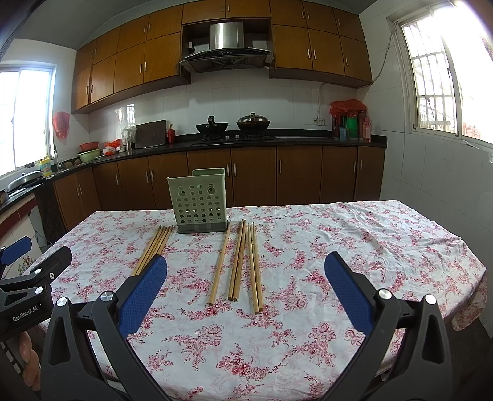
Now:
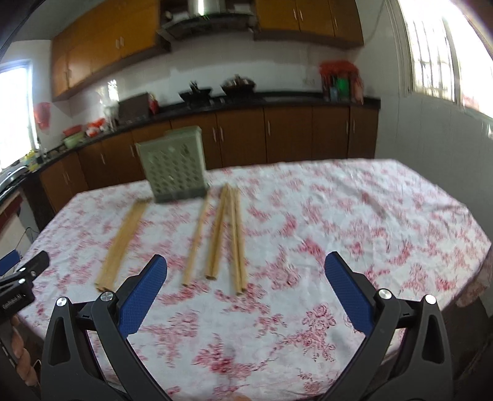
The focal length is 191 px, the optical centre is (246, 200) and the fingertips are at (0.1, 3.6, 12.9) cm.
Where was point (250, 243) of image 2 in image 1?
[265, 273]
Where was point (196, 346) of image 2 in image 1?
[219, 353]
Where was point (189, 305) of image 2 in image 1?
[214, 320]
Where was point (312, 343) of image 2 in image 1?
[317, 352]
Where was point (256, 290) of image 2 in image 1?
[271, 310]
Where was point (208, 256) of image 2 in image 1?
[230, 282]
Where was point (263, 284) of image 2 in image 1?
[277, 306]
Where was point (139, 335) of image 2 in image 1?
[166, 343]
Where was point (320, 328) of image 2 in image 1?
[323, 341]
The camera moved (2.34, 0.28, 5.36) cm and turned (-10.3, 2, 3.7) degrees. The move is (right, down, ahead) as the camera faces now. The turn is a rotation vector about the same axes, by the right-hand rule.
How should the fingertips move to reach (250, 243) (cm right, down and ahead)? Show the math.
In image 1: (265, 273)
Lens distortion: too large to triangulate
Depth by eye ~ 27.7 cm
Right of the camera ~ 0.6 cm
Down from the camera ~ 6.4 cm
Offset = (right, down, depth) - fingertips = (0.6, 6.4, 27.7) - (0.1, 3.6, 12.9) = (0.5, 2.8, 14.8) cm
Is that point where the fingertips would close? no
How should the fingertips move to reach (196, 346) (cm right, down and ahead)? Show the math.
In image 1: (219, 353)
Lens distortion: too large to triangulate
Depth by eye ~ 14.7 cm
Right of the camera ~ -5.1 cm
Down from the camera ~ 14.9 cm
Offset = (right, down, depth) - fingertips = (-5.1, 14.9, 14.7) - (0.1, 3.6, 12.9) = (-5.2, 11.3, 1.8) cm
Is that point where the fingertips would close? no
